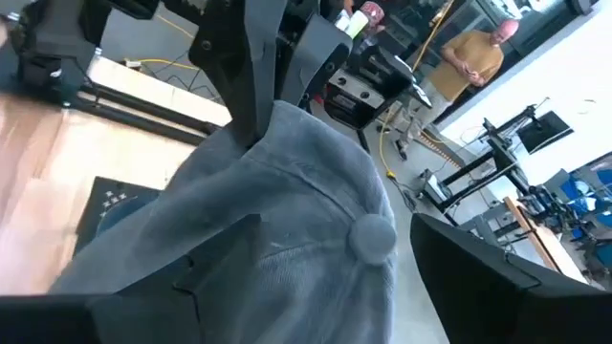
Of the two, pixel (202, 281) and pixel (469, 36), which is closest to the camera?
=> pixel (202, 281)
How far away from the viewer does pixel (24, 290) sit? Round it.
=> 0.4 metres
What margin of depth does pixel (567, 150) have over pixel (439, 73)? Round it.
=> 1.1 metres
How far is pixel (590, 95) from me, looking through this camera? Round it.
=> 3.9 metres
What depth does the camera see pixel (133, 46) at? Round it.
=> 2.0 metres
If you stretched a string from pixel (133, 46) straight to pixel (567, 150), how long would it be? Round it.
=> 5.2 metres
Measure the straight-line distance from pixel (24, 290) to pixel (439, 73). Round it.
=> 3.4 metres
